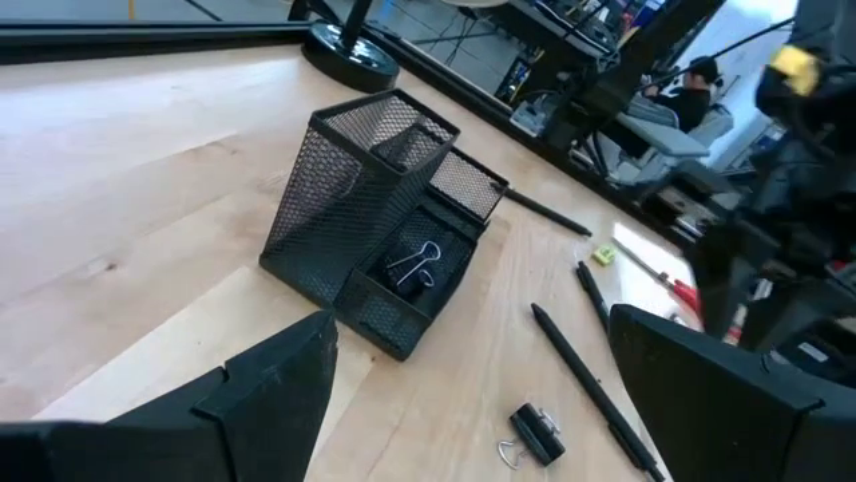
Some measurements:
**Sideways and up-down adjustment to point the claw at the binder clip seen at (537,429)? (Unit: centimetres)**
right 4.9 centimetres / down 12.7 centimetres

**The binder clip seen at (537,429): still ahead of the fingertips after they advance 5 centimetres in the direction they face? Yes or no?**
yes

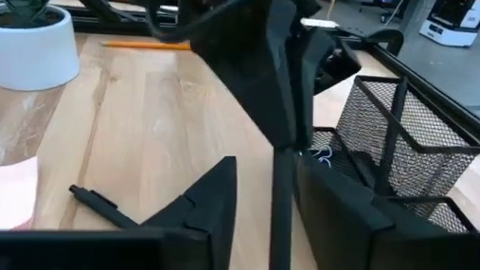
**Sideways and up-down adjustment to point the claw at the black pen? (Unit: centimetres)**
left 12.7 centimetres / down 9.0 centimetres

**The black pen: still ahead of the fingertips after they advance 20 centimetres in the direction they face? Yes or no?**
no

